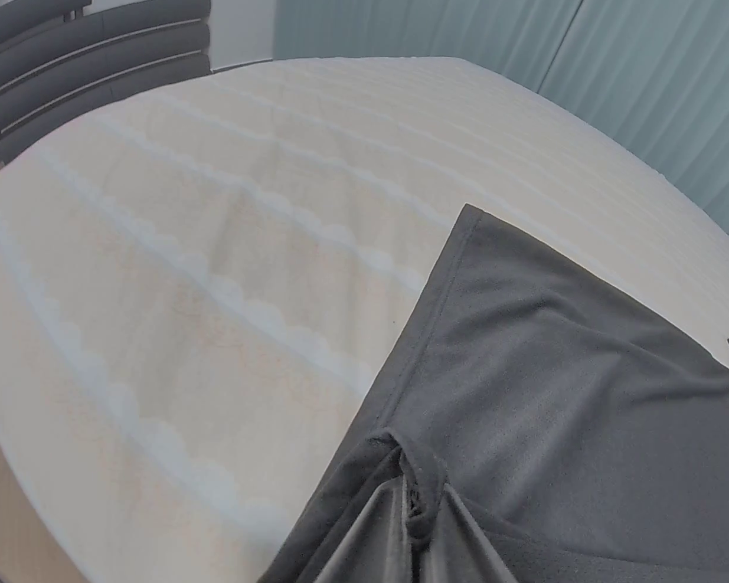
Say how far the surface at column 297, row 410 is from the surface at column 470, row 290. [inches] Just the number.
5.0

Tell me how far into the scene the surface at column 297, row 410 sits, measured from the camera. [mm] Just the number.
132

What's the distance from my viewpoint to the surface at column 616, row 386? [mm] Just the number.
155

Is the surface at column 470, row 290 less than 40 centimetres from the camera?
Yes

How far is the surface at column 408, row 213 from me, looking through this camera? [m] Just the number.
0.238

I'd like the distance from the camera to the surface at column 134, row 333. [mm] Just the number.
141

